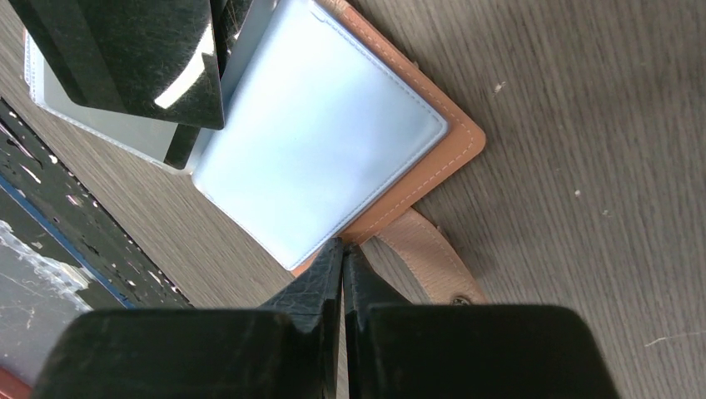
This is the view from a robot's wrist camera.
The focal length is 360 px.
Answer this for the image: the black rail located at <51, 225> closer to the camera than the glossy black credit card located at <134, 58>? no
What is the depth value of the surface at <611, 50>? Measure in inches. 3.7in
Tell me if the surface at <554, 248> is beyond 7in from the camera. no
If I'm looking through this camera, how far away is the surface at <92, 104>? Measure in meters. 0.123m
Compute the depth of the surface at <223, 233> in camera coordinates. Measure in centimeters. 18.6cm
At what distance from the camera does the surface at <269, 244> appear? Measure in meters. 0.159m
